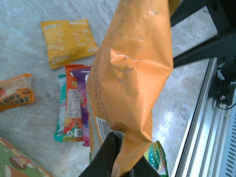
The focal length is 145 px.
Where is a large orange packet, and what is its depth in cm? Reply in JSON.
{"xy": [129, 85], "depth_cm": 6.7}
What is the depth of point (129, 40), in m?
0.068
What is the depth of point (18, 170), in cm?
19.9
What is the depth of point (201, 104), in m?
0.409
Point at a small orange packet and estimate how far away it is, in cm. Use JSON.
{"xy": [14, 97], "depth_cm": 31.4}
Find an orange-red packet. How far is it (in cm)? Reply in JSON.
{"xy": [73, 110], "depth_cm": 29.0}
